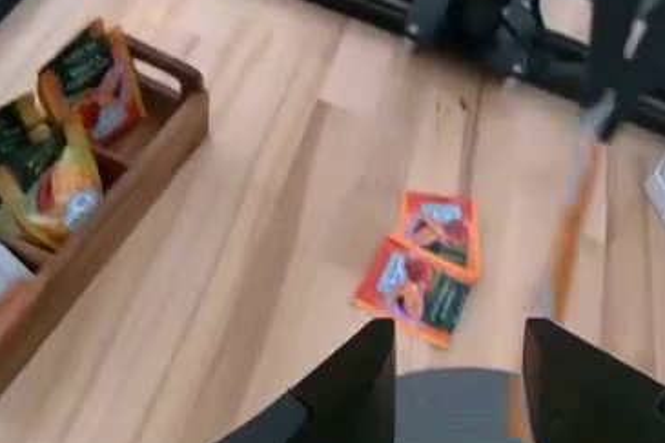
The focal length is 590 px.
Please say distance from gripper finger tip until the orange tea packet at (438,219). Measure in cm. Just the number.
36.9
